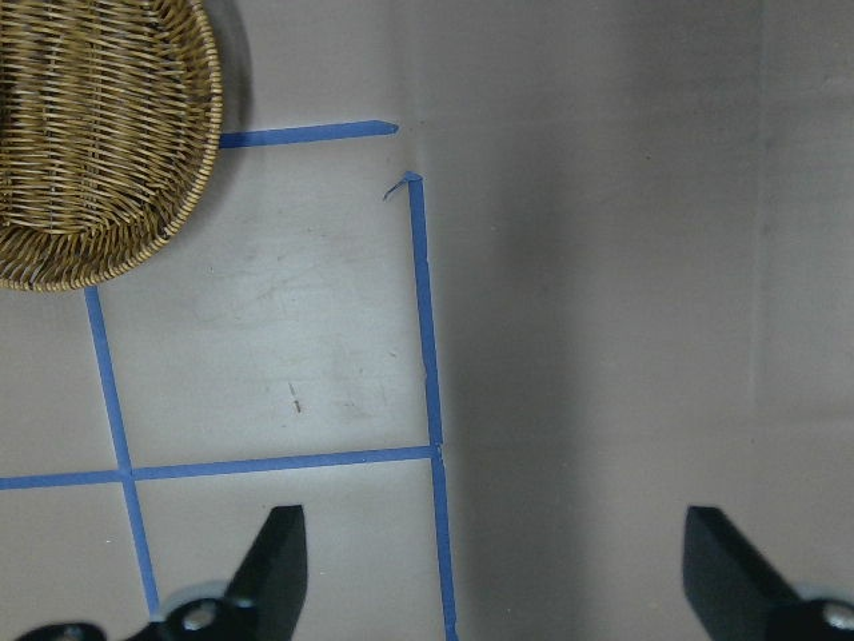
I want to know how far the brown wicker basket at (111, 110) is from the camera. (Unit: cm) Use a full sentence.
The estimated depth of the brown wicker basket at (111, 110) from the camera is 41.6 cm.
